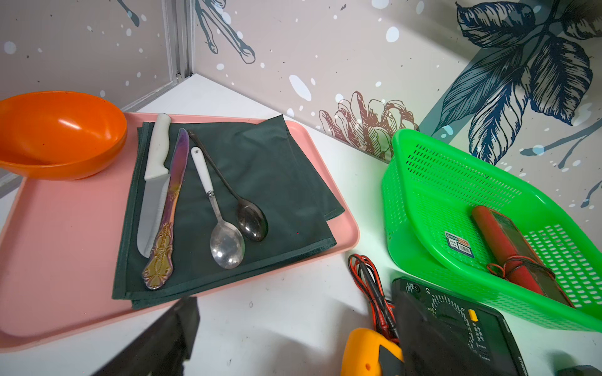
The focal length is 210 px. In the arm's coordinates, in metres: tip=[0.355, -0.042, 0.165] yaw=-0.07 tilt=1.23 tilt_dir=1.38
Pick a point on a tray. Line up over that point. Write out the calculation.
Tray: pixel (65, 260)
Spot straight below the gripper: (244, 349)
Error right in the image ≈ -0.176 m
Error up in the image ≈ 0.057 m
Image right, in the arm's axes = (cos(yaw), sin(yaw)) = (cos(-0.07), sin(-0.07)) = (0.998, -0.070)
Image up, in the arm's axes = (-sin(yaw), cos(yaw)) = (0.070, 0.998)
Move = error right × image right + error up × image up = -0.176 × (0.998, -0.070) + 0.057 × (0.070, 0.998) = (-0.172, 0.069) m
Goal = tip + move = (0.355, -0.042) + (-0.172, 0.069) = (0.183, 0.027) m
Distance to move = √((-0.172)² + 0.069²) = 0.185 m
Lined up to begin with (within 0.02 m)? 0.185 ≥ 0.02, so no
